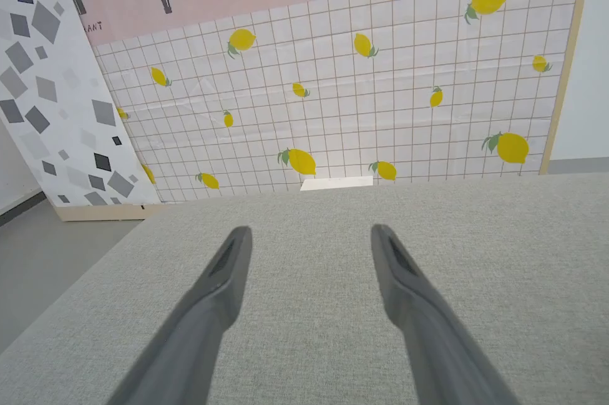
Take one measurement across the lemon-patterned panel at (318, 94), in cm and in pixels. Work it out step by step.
Actual size ≈ 125.6 cm
Endpoints: (124, 110), (560, 76)
Apparent size = √((560 − 124)² + (110 − 76)²) = 437 px
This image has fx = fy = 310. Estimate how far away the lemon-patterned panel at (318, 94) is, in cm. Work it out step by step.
Depth = focal length × actual size ÷ apparent size = 310 × 125.6 ÷ 437 = 89.1 cm
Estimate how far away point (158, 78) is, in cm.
92.7
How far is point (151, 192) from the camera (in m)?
1.182
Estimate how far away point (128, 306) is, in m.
0.305
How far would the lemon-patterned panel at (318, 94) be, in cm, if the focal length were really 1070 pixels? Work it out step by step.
Depth = focal length × actual size ÷ apparent size = 1070 × 125.6 ÷ 437 = 307.5 cm
